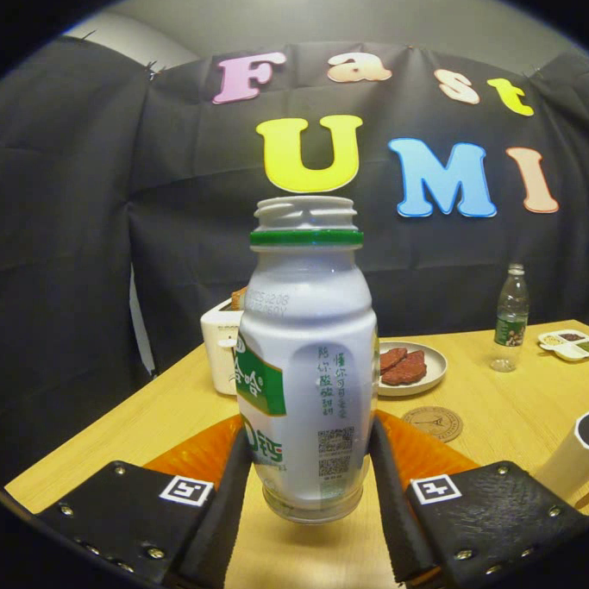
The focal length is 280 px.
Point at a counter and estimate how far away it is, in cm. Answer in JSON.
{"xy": [515, 413], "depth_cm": 30.0}
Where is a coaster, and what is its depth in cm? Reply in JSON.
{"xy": [432, 422], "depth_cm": 32.7}
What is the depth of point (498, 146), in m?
0.667
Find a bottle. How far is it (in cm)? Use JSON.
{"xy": [307, 368], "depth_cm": 8.5}
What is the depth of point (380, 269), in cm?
74.6
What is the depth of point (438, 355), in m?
0.502
